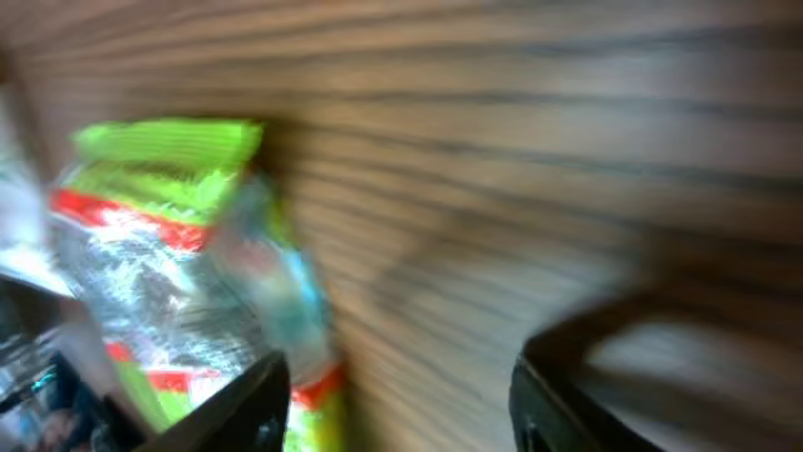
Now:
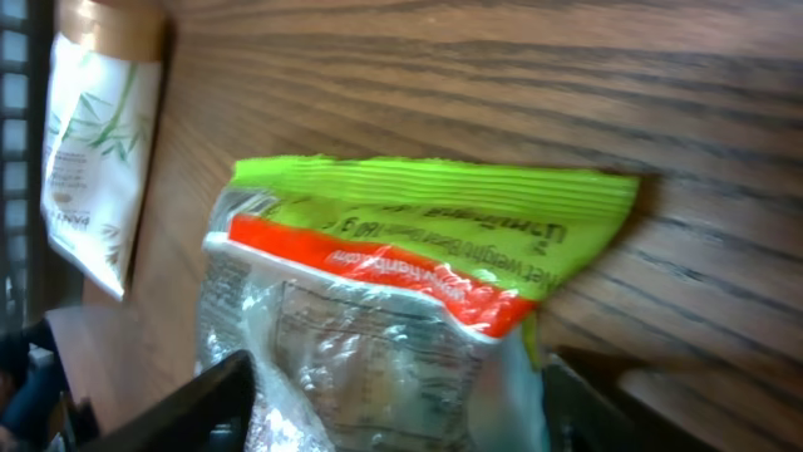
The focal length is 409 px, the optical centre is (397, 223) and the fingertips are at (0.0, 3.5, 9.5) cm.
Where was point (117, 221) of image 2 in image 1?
[35, 235]
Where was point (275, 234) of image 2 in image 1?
[73, 199]
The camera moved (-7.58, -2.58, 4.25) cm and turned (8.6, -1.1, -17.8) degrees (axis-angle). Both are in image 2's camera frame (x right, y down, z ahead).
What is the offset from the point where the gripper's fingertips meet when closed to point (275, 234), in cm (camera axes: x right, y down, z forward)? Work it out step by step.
Match in image 1: (73, 199)
Lens distortion: small
Corrected for the turn = (73, 199) rotated by (-8.6, 1.1, 17.8) degrees = (103, 165)
Disparity in x = 103 - 275 = -172 px
Pixels from centre = 103 - 397 = -294 px
Depth = (focal length · move right - pixels from centre · move ahead) / disparity = (409 · (-7.58) - (-294) · 4.25) / (-172) = (-3100.22 - (-1249.5)) / (-172) = -1850.72 / (-172) = 10.8 cm
Right of the camera = (x - centre x) · depth / focal length = (275 - 397) · 10.8 / 409 = -3.2 cm
Down from the camera = (y - centre y) · depth / focal length = (234 - 223) · 10.8 / 409 = 0.3 cm
From the fingertips = (right, down, depth) - fingertips = (-3.2, 0.3, 10.8) - (0.0, 3.5, 9.5) = (-3.2, -3.2, 1.3) cm
Is that point where the fingertips would close? no
